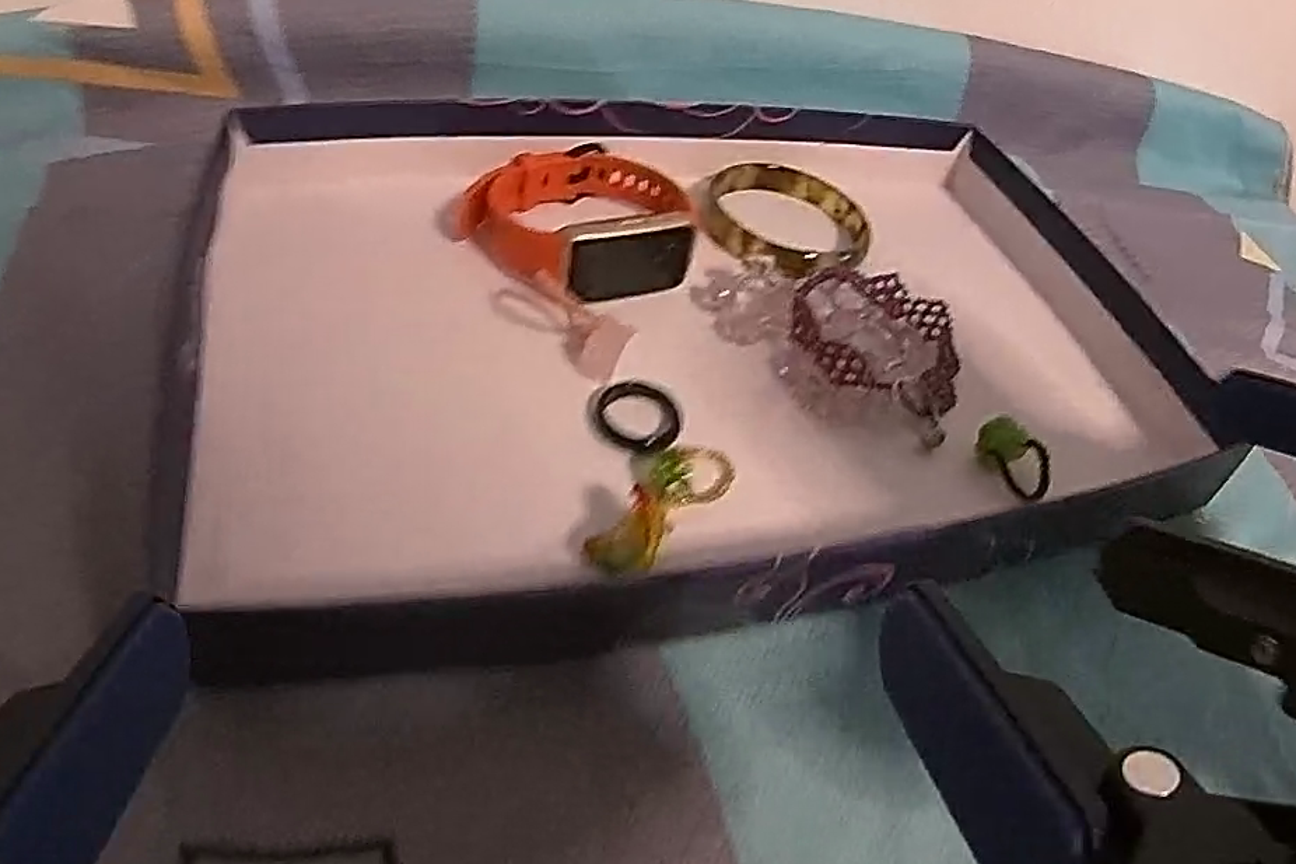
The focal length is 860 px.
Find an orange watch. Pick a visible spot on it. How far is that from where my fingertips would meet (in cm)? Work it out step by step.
Where the fingertips would meet: at (531, 577), depth ≈ 13.1 cm
Orange watch: at (606, 261), depth ≈ 24.4 cm
Ahead = object depth - fingertip depth = 24.4 - 13.1 = 11.3 cm
Right of the fingertips ≈ 2.1 cm
Down from the fingertips ≈ -6.1 cm
Distance = √(ahead² + right² + down²) = √(11.3² + 2.1² + (-6.1)²) = 13.0 cm
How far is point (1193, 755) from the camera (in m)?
0.152
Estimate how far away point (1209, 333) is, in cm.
28.7
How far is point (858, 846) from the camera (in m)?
0.142
